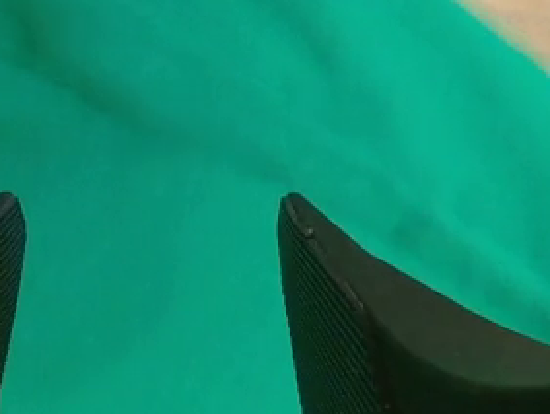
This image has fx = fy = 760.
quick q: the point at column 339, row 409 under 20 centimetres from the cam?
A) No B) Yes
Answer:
B
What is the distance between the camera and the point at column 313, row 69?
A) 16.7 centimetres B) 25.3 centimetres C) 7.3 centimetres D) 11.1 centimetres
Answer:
B
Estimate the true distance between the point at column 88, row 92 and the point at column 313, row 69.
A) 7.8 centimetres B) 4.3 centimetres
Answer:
A
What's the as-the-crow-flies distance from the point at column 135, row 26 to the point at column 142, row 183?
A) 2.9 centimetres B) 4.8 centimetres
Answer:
B
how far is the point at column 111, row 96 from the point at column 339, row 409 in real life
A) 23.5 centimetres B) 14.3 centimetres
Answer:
B
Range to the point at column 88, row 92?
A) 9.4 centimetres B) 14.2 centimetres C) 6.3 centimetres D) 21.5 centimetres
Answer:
D
